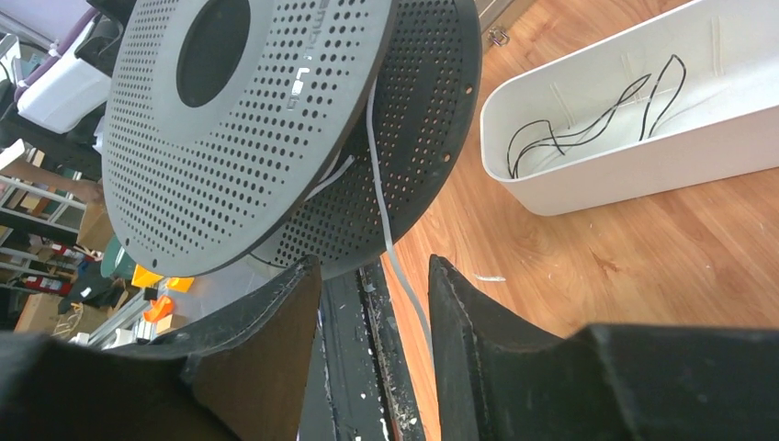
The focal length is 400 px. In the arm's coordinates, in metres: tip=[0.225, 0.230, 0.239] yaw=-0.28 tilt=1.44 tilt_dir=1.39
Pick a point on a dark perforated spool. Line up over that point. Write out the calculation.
Dark perforated spool: at (431, 69)
Going straight down, the gripper lands at: (369, 265)
Offset right in the image ≈ 0.034 m
Offset up in the image ≈ 0.085 m
Image right, in the arm's axes = (cos(yaw), sin(yaw)) = (cos(-0.28), sin(-0.28)) = (0.961, -0.276)
Image up, in the arm's axes = (-sin(yaw), cos(yaw)) = (0.276, 0.961)
Move = offset right · image right + offset up · image up = 0.034 · (0.961, -0.276) + 0.085 · (0.276, 0.961) = (0.056, 0.072) m
Goal = tip + move = (0.225, 0.230) + (0.056, 0.072) = (0.281, 0.302) m
Length of the move = √(0.056² + 0.072²) = 0.091 m
Already lined up (within 0.02 m)? 0.091 ≥ 0.02, so no
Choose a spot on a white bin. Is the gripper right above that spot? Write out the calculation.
White bin: at (712, 142)
Going straight down, the gripper lands at: (369, 265)
Offset right in the image ≈ 0.140 m
Offset up in the image ≈ 0.104 m
Image right, in the arm's axes = (cos(yaw), sin(yaw)) = (cos(-0.28), sin(-0.28)) = (0.961, -0.276)
Image up, in the arm's axes = (-sin(yaw), cos(yaw)) = (0.276, 0.961)
Move = offset right · image right + offset up · image up = 0.140 · (0.961, -0.276) + 0.104 · (0.276, 0.961) = (0.163, 0.061) m
Goal = tip + move = (0.225, 0.230) + (0.163, 0.061) = (0.388, 0.291) m
Length of the move = √(0.163² + 0.061²) = 0.174 m
Lined up (within 0.02 m)? 0.174 ≥ 0.02, so no
